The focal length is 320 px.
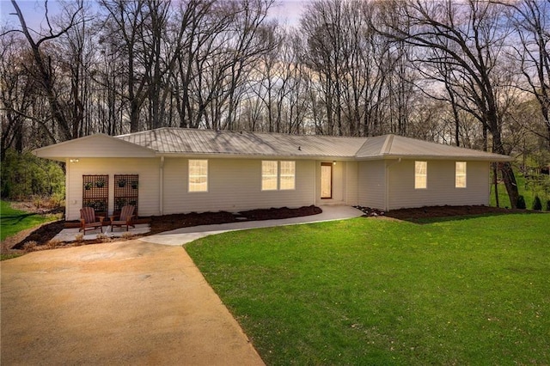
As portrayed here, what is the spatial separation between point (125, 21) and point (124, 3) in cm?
101

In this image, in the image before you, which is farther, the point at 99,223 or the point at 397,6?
the point at 397,6

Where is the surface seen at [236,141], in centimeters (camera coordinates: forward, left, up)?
(1370, 163, 178)

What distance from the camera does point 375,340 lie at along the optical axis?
3.29 m

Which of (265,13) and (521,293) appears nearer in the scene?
(521,293)

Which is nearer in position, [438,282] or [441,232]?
[438,282]

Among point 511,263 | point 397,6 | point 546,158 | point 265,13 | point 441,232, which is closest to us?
point 511,263

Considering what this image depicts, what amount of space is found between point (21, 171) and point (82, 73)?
7.91 m

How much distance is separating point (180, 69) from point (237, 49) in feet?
14.2

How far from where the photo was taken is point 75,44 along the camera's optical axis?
1989 centimetres

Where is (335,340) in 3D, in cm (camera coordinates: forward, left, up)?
(329, -62, -162)

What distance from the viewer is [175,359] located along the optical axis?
9.74 feet

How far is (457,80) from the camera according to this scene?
20641mm

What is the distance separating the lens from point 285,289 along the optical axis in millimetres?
4699

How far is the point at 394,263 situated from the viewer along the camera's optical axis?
6.04 metres

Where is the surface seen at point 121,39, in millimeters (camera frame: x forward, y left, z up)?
(19625, 9392, 8761)

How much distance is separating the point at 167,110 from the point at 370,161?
61.5 feet

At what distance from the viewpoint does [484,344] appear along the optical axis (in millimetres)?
3213

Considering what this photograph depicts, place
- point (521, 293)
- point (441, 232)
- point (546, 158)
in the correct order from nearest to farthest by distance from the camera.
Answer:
1. point (521, 293)
2. point (441, 232)
3. point (546, 158)

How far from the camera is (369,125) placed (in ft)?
82.8

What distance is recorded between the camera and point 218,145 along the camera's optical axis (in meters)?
12.5

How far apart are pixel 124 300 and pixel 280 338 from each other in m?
2.35

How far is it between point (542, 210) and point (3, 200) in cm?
2888
